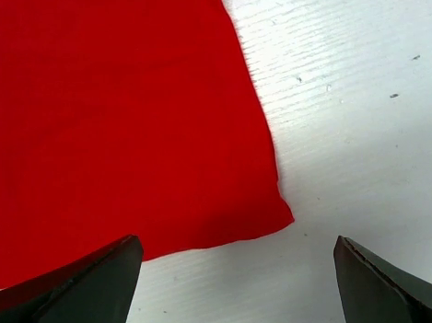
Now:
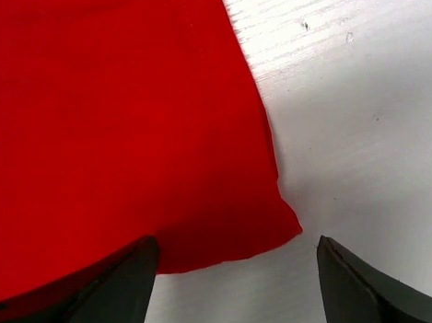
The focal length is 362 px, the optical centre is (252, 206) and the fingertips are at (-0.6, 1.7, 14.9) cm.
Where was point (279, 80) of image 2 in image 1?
[281, 114]
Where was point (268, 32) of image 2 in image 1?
[274, 82]
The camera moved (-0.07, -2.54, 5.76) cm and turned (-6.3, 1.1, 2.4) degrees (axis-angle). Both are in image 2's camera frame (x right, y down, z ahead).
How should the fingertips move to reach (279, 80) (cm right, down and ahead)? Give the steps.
Same point in image 1: (281, 114)
Lens distortion: small, but the shift is too small to rely on once the turn is undone
Depth by eye ≈ 13.5 cm
Right of the camera = (x - centre x) × depth / focal length = (279 - 252) × 13.5 / 362 = 1.0 cm
Down from the camera = (y - centre y) × depth / focal length = (80 - 206) × 13.5 / 362 = -4.7 cm
From the fingertips = (right, down, depth) - fingertips = (1.0, -4.7, 13.5) - (-0.6, 1.7, 14.9) = (1.6, -6.4, -1.4) cm
Between the fingers? no
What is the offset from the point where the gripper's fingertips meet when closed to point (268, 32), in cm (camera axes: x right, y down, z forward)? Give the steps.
Same point in image 1: (274, 82)
Lens distortion: small
Corrected for the turn = (274, 82) rotated by (6.3, -1.1, -2.4) degrees = (262, 35)
Disparity in x = 262 - 268 = -6 px, too small to triangulate
Depth by eye ≈ 13.0 cm
Right of the camera = (x - centre x) × depth / focal length = (268 - 252) × 13.0 / 362 = 0.6 cm
Down from the camera = (y - centre y) × depth / focal length = (32 - 206) × 13.0 / 362 = -6.2 cm
From the fingertips = (right, down, depth) - fingertips = (0.6, -6.2, 13.0) - (-0.6, 1.7, 14.9) = (1.2, -7.9, -1.9) cm
Between the fingers? no
